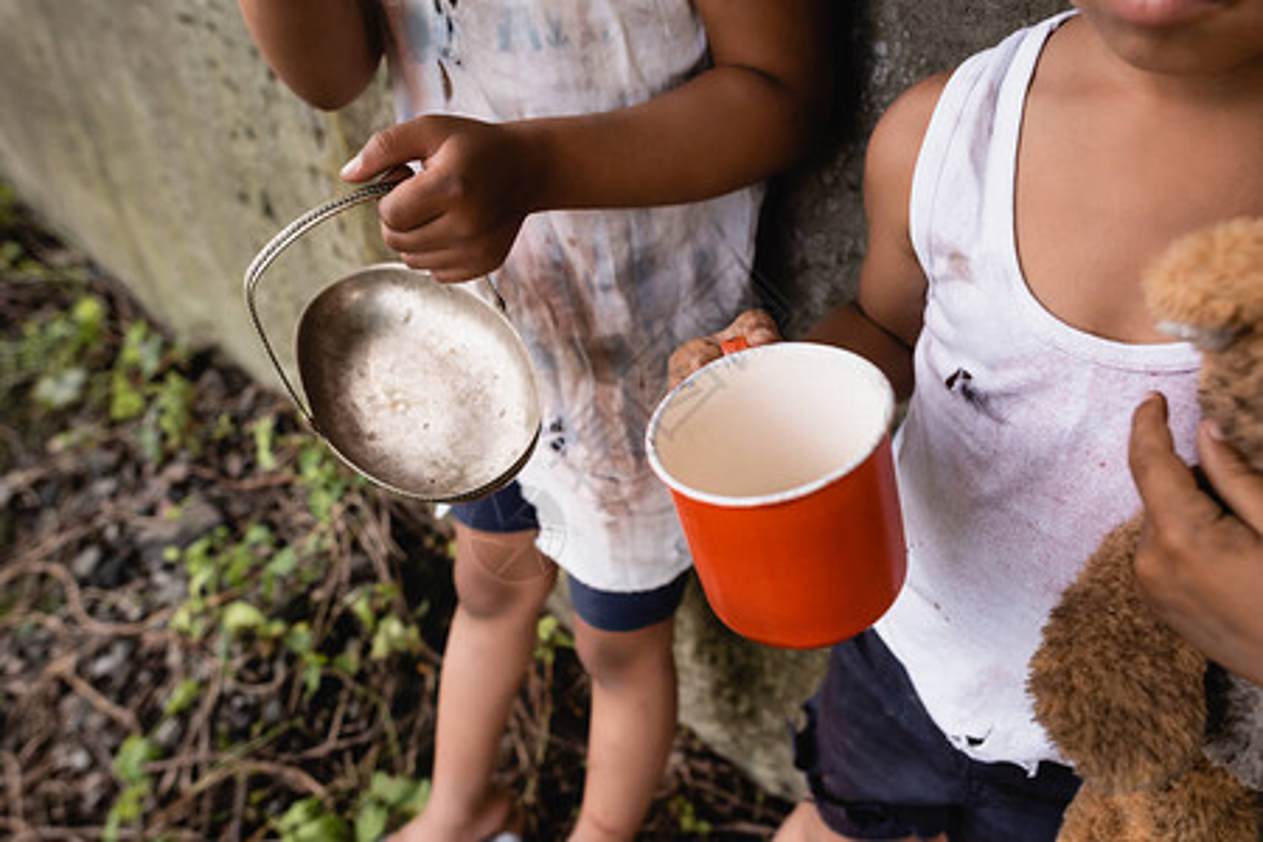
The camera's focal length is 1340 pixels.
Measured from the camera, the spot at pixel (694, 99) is 69.7 centimeters away.
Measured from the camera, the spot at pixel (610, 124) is 69.0 centimeters away.
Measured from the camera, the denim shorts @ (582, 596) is 91.7 centimeters away.
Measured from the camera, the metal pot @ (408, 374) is 76.3 centimeters away.
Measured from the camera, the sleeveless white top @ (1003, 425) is 60.0 centimeters away.
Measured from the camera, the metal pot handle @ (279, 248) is 64.9 centimeters away.
